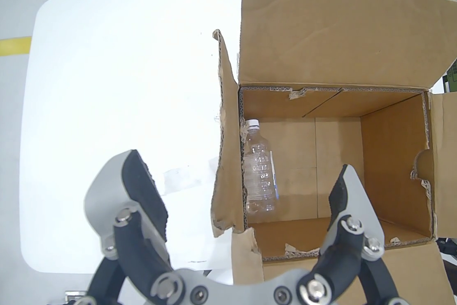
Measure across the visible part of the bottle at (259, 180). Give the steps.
Actual size ≈ 20.6 cm
Edges: (255, 119), (263, 220)
Size in the image = √((263 - 255)² + (220 - 119)²) = 101 px
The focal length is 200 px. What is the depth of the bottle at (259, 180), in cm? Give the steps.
Distance from the camera = focal length × actual size / size in the image = 200 × 20.6 / 101 = 40.8 cm
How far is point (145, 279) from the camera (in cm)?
6.4
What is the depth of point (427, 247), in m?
0.27
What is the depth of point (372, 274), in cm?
7.6
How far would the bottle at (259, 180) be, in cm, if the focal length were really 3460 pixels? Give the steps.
Distance from the camera = focal length × actual size / size in the image = 3460 × 20.6 / 101 = 705.7 cm
